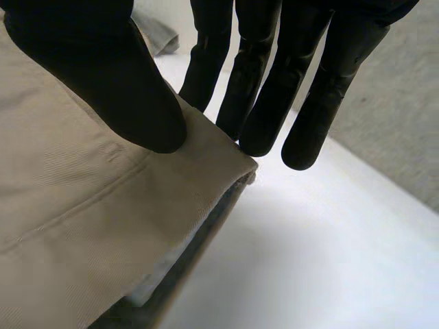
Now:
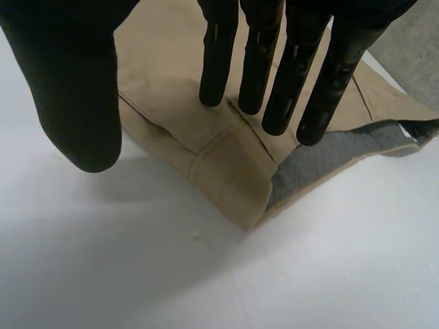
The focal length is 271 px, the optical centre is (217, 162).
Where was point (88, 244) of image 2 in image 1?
out of view
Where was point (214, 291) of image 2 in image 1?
out of view
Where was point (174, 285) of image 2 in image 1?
out of view
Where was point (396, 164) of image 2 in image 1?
out of view
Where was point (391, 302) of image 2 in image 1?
out of view
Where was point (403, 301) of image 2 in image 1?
out of view
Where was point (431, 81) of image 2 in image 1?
out of view
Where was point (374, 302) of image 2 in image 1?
out of view
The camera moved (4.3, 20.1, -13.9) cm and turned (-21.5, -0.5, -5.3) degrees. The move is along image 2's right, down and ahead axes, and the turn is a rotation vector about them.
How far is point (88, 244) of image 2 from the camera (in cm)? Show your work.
Match in image 1: out of view, so can't triangulate
Estimated depth ≈ 10.9 cm
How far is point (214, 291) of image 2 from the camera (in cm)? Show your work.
Match in image 1: out of view, so can't triangulate
Estimated depth ≈ 12.2 cm
